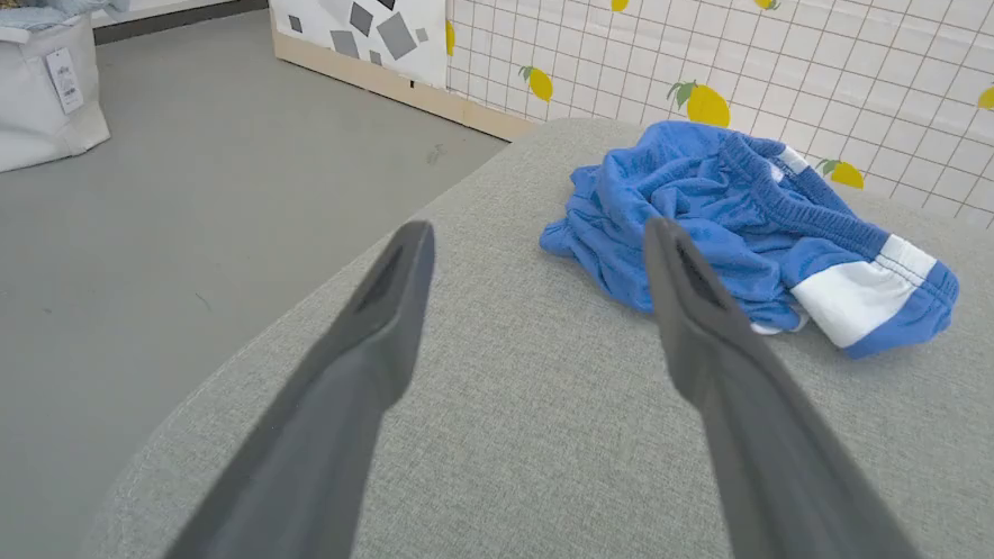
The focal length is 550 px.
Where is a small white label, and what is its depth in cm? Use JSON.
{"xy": [62, 68], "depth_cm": 97.6}
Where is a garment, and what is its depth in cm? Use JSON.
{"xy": [806, 261], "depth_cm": 28.7}
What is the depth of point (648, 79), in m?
1.02
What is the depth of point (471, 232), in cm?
37.6
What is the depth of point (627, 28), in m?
0.99
